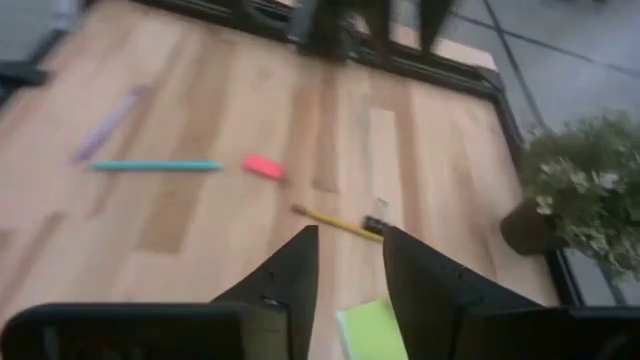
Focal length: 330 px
Question: Roughly how far is the spot at pixel (x=592, y=100) from the spot at pixel (x=496, y=24) in the actual scene? In m, please. Format: JSON
Answer: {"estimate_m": 1.044}

Question: What's the depth of the spot at pixel (x=496, y=24) in this frame? In m, please. Format: JSON
Answer: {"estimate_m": 2.962}

Question: Estimate the distance from the camera to the spot at pixel (x=605, y=241). In m, please. Format: JSON
Answer: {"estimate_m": 0.327}

Question: I need the actual distance from the spot at pixel (x=33, y=328) to the spot at pixel (x=172, y=28), not the on-screen one. In m, please. Format: JSON
Answer: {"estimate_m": 0.585}

Question: depth of the spot at pixel (x=354, y=110)
In m, please. Format: JSON
Answer: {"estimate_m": 0.529}

Question: Which has more distance from the camera: the spot at pixel (x=33, y=328) or the spot at pixel (x=592, y=100)? Format: JSON
Answer: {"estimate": "spot at pixel (x=592, y=100)"}

Question: distance from the spot at pixel (x=354, y=110) to the spot at pixel (x=41, y=206)? In m, please. Format: JSON
Answer: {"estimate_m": 0.419}

Question: How far is the spot at pixel (x=172, y=28) from where the picture was taken? In m, please. Format: JSON
Answer: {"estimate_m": 0.516}

